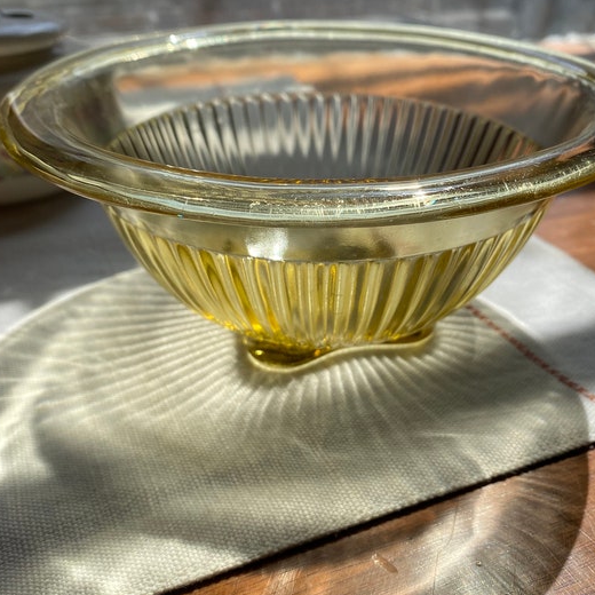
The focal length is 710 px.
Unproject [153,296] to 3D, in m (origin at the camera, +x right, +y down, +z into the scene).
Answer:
(-0.09, 0.00, 0.45)

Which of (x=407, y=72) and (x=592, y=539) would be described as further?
(x=407, y=72)

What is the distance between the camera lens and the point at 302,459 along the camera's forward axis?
32cm

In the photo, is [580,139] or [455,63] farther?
[455,63]

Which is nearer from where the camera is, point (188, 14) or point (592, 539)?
point (592, 539)

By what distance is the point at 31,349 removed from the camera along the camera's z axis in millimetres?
403

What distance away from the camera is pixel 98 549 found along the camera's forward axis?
28 centimetres

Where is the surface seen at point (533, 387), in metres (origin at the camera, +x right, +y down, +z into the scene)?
(0.12, 0.05, 0.37)

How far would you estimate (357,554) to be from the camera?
11.1 inches

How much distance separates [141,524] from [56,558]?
0.03 m

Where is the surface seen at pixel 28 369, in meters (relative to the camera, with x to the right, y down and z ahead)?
(-0.15, 0.04, 0.39)

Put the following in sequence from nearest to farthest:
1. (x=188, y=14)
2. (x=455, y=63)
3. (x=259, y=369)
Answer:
(x=259, y=369)
(x=455, y=63)
(x=188, y=14)

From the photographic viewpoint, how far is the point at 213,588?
270 mm

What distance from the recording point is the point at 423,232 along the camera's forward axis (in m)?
0.29

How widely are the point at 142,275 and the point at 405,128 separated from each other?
198mm

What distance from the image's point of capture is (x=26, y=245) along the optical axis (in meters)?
0.52

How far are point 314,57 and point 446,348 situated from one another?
0.79ft

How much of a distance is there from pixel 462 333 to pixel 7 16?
1.40 ft

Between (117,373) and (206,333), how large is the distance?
6 cm

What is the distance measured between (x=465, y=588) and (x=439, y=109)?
296 millimetres

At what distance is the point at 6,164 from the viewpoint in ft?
1.78

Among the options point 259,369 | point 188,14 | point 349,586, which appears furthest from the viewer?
point 188,14

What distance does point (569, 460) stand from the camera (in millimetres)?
324
